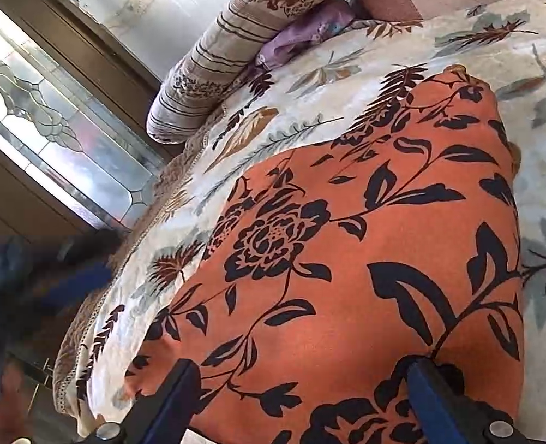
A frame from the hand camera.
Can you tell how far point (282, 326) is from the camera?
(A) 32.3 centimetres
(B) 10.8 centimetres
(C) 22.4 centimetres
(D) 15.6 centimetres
D
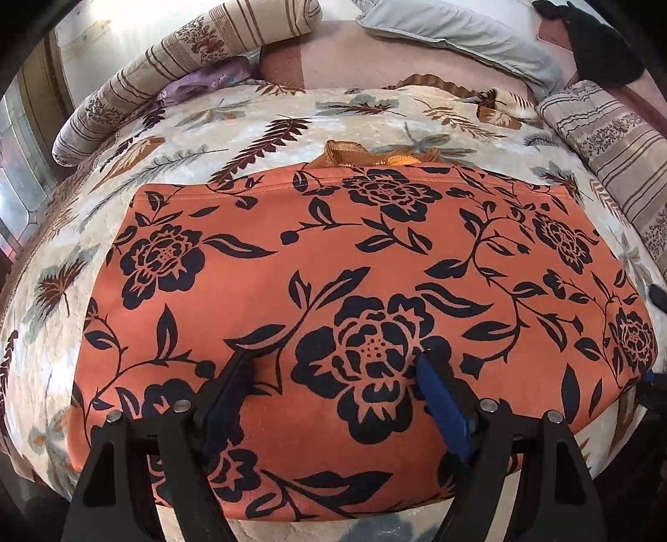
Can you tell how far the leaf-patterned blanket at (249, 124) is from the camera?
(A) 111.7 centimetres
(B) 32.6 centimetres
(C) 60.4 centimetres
B
